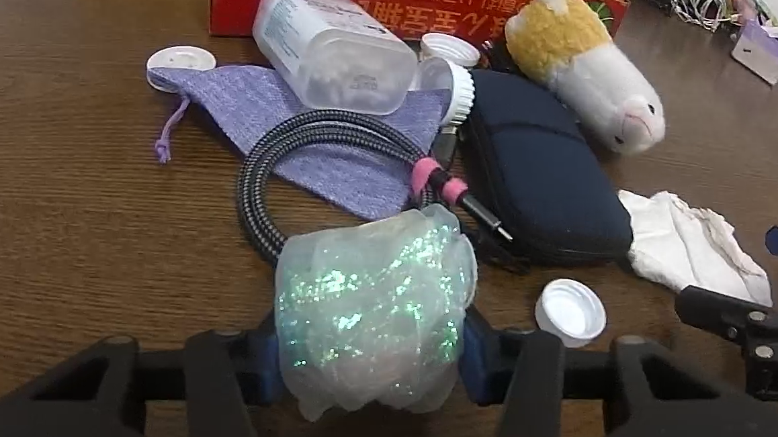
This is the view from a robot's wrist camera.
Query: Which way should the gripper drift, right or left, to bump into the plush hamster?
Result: Right
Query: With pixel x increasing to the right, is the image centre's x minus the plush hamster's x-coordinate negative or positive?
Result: Negative
